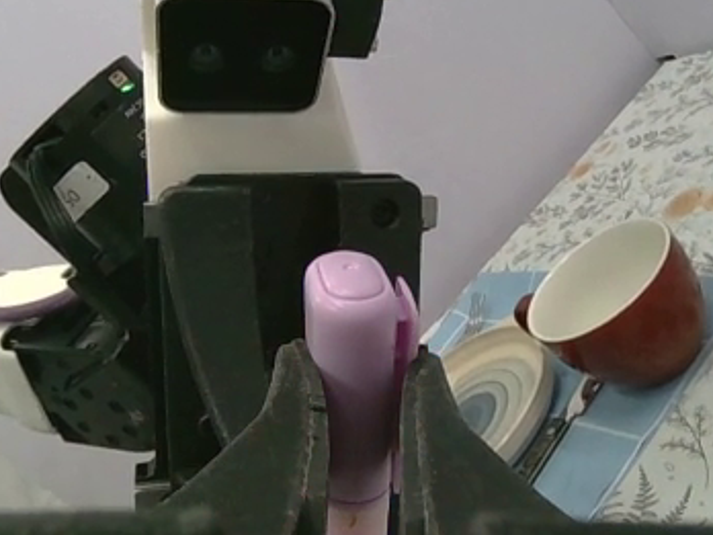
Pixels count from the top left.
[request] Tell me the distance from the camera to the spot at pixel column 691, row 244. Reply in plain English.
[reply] I'd say 631 millimetres.
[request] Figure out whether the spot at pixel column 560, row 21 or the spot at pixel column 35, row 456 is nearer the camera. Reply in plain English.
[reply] That would be the spot at pixel column 35, row 456.
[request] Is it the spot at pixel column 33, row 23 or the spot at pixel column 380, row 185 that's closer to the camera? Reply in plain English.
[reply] It looks like the spot at pixel column 380, row 185 is nearer.
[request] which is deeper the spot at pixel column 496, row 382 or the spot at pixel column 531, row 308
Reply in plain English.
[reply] The spot at pixel column 496, row 382, by depth.
